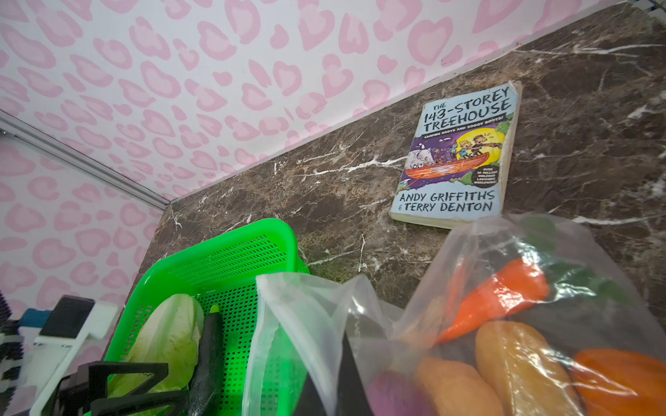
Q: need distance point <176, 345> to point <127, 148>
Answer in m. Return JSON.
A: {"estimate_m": 0.55}
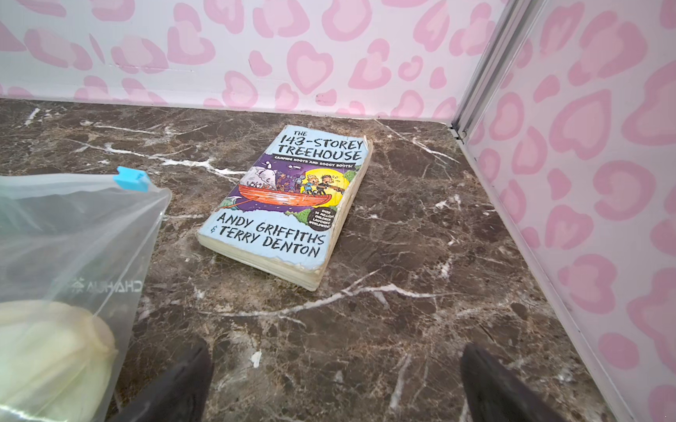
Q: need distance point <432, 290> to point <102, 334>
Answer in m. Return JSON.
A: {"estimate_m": 0.26}
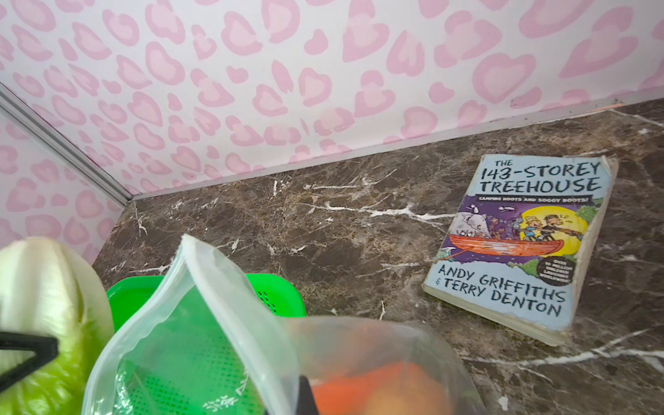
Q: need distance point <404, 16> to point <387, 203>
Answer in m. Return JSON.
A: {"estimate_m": 0.24}
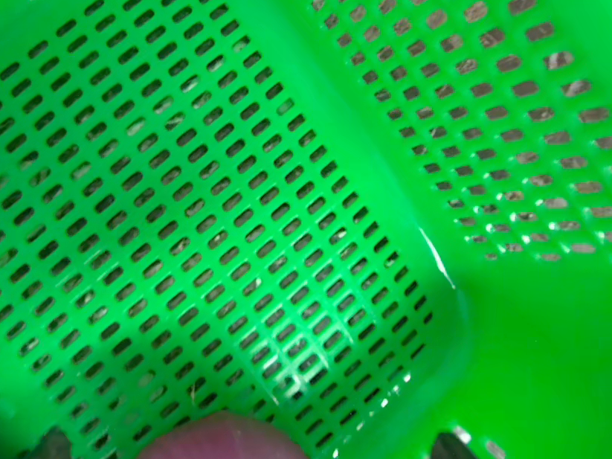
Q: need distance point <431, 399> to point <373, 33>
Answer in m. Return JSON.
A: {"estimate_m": 0.13}
